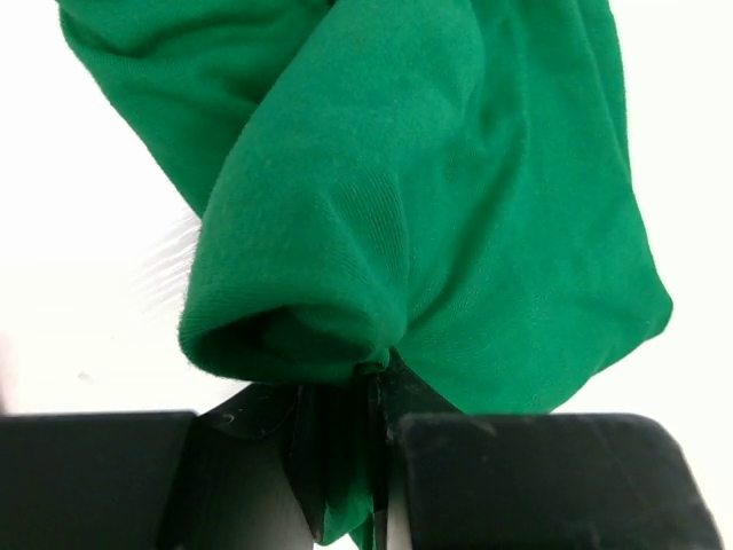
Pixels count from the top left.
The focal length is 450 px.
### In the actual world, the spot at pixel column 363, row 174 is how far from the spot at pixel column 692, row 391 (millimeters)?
approx. 252 millimeters

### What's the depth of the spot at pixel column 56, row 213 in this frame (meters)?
approx. 0.139 meters

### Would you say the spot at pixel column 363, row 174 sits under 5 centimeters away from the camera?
no

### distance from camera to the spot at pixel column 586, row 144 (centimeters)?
approx. 16.4 centimeters

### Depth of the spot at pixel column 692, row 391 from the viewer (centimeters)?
approx. 24.5 centimeters

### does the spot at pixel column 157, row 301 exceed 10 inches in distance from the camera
no

